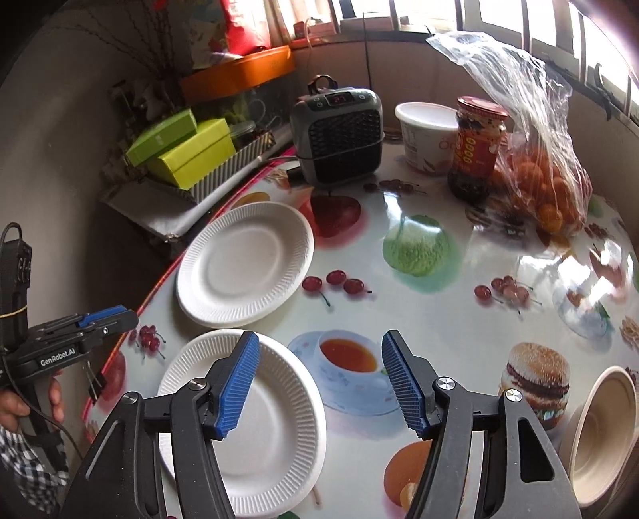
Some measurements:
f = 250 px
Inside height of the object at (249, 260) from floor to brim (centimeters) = 1.4
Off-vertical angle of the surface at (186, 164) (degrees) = 2
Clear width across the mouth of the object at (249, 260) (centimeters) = 16.0
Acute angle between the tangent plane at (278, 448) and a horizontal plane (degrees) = 9
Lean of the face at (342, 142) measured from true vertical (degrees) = 1
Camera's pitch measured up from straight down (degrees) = 40
